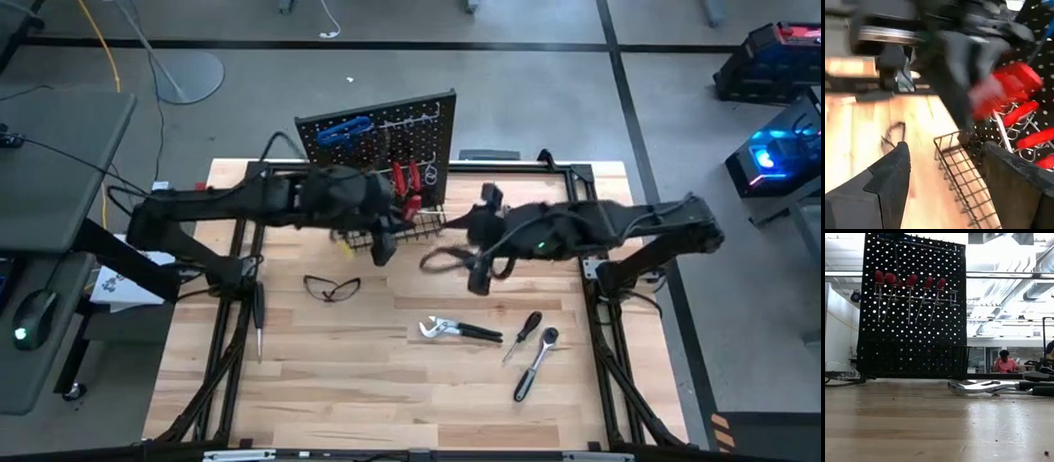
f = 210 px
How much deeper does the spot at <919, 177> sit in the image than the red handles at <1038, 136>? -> 20.6 cm
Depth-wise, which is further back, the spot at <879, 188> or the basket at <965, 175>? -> the basket at <965, 175>
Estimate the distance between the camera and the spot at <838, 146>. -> 50.0 cm
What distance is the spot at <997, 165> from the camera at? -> 8.5 cm
